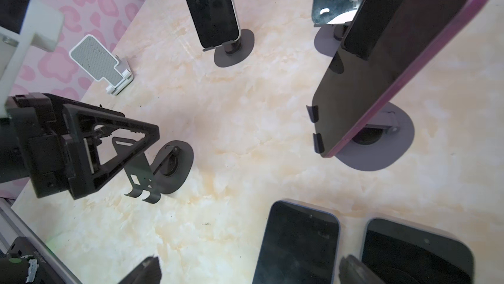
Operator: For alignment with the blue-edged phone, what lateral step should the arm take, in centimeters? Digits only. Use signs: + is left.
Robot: -4.7
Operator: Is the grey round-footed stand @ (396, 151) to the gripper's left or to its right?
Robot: right
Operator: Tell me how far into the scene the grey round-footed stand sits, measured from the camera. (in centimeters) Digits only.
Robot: 20.3
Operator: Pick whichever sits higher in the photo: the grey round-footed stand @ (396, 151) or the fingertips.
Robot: the grey round-footed stand @ (396, 151)
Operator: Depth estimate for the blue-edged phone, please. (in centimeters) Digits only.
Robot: 19.3
